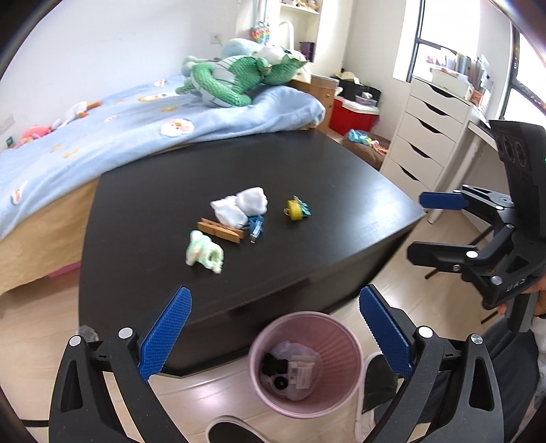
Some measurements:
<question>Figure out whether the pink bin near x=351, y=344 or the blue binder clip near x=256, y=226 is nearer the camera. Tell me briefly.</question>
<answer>The blue binder clip, by the look of it.</answer>
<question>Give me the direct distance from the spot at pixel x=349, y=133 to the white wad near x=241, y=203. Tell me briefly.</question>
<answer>About 140.0 centimetres, straight-line.</answer>
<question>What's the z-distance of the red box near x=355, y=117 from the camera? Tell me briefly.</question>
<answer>The depth is 139.9 centimetres.</answer>
